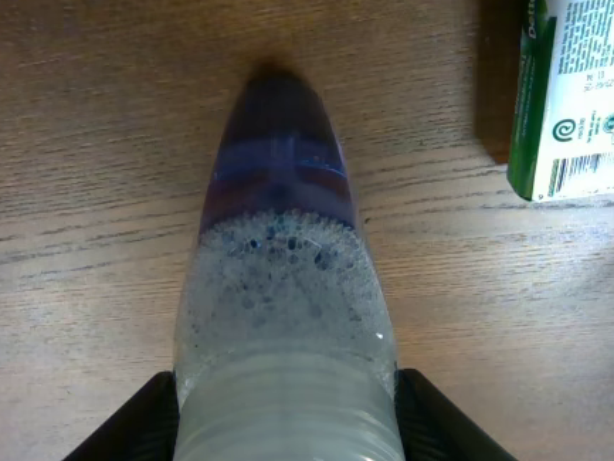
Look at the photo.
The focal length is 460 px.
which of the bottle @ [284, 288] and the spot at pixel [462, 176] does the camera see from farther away The spot at pixel [462, 176].
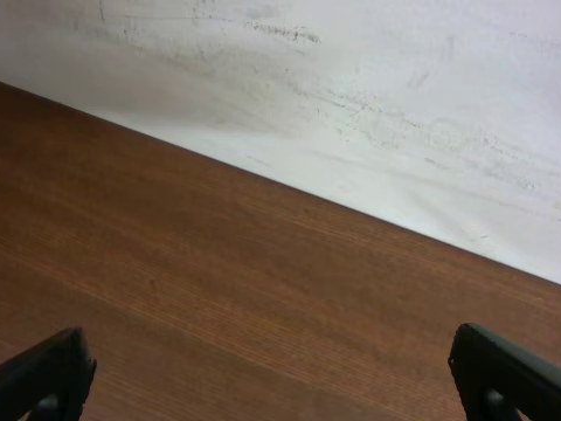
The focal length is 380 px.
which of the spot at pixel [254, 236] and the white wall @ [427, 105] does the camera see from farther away The spot at pixel [254, 236].
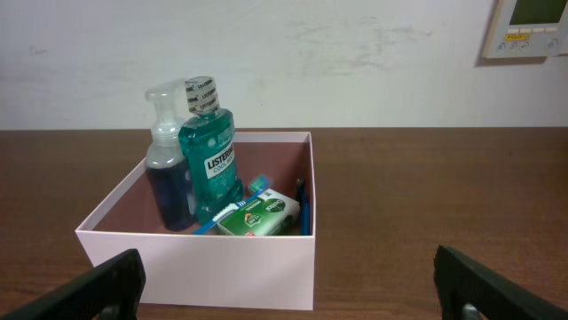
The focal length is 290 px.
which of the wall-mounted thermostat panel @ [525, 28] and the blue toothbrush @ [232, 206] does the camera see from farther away The wall-mounted thermostat panel.
